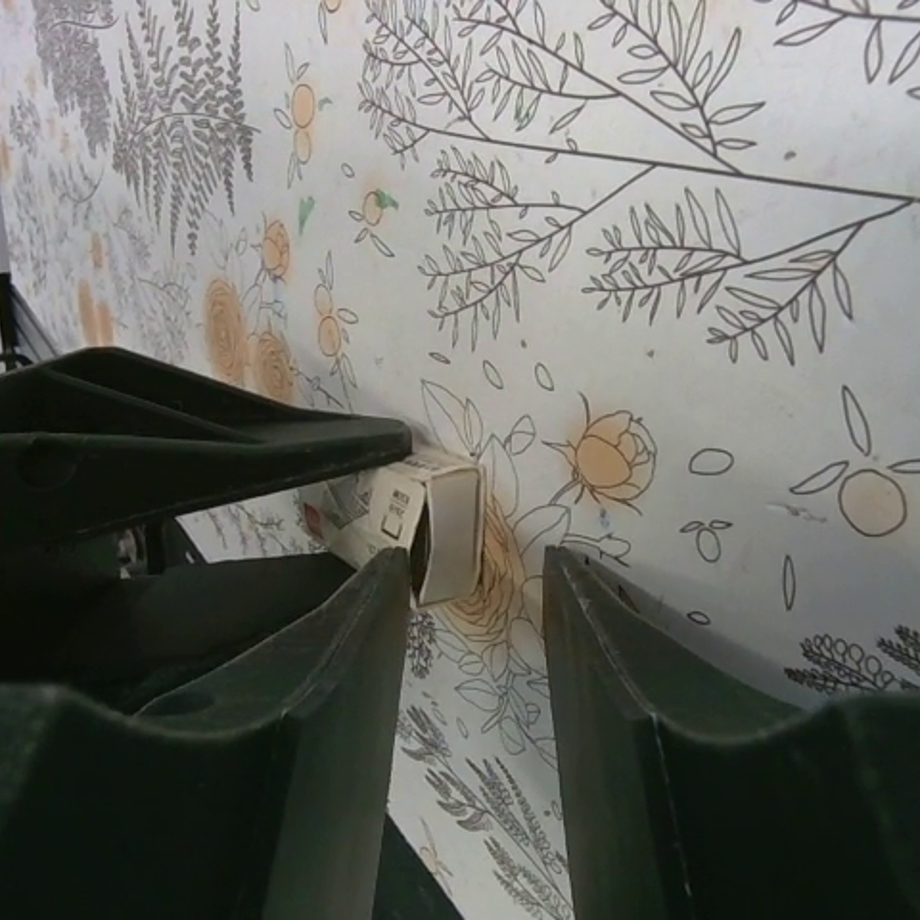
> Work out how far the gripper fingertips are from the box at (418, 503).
Close to 0.8 inches.
